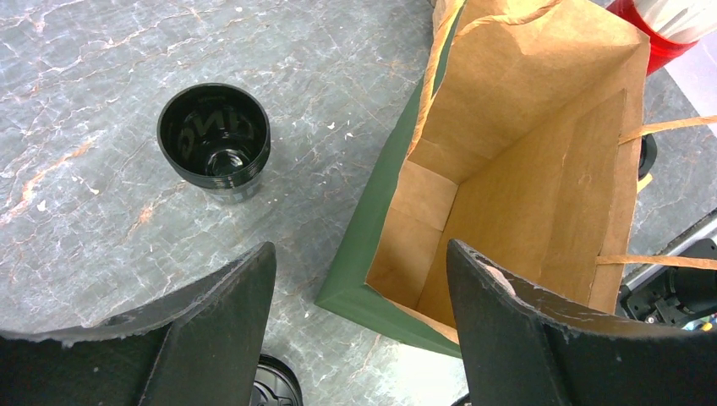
Query: How far does the camera sit from the spot at (281, 133)?
(A) 17 inches
(B) 4 inches
(C) 11 inches
(D) 6 inches
Result: (A) 17 inches
Query: Need depth of the spot at (81, 245) from the camera.
(A) 14 inches
(B) 45 inches
(C) 80 inches
(D) 25 inches
Result: (A) 14 inches
Query: How far away does the spot at (78, 111) sit from the point where this was shot?
(A) 16 inches
(B) 59 inches
(C) 30 inches
Result: (A) 16 inches
Query: Need depth of the spot at (599, 270) from the camera.
(A) 14 inches
(B) 7 inches
Result: (B) 7 inches
